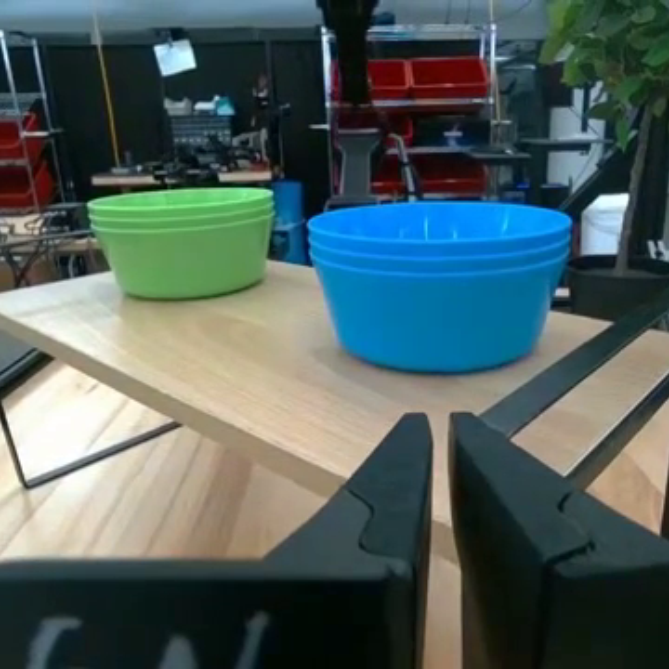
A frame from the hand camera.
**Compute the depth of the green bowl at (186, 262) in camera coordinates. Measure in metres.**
0.363 metres

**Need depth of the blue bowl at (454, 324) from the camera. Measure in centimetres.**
23.8 centimetres

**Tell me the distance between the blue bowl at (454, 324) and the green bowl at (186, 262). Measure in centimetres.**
19.8 centimetres

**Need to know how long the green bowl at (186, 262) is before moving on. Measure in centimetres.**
9.6 centimetres

